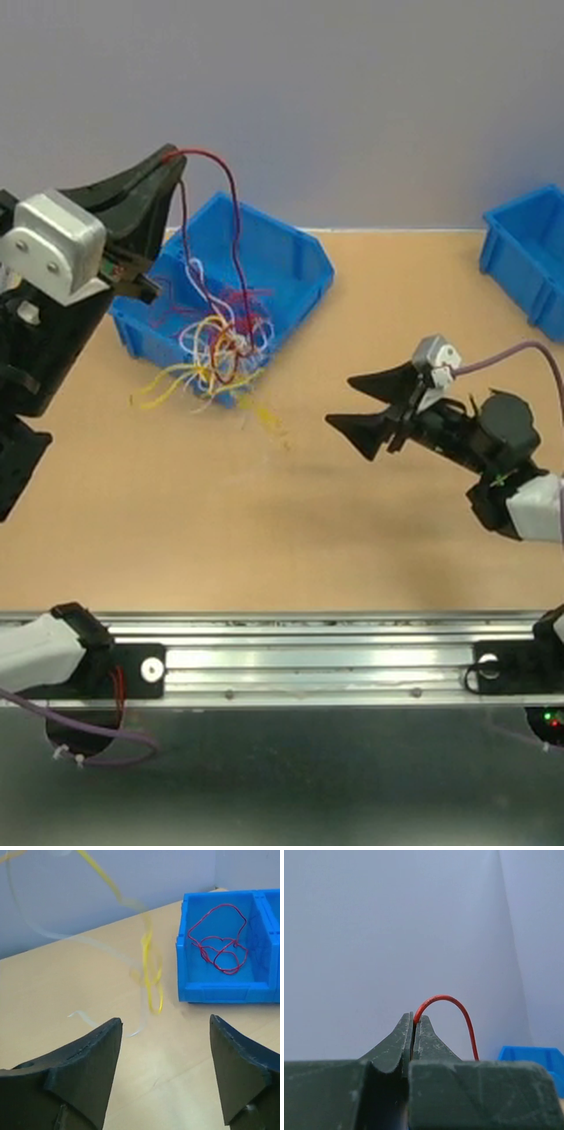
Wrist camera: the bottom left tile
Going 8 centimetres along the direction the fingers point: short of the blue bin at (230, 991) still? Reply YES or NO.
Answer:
YES.
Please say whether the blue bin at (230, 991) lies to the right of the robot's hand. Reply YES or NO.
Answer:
YES.
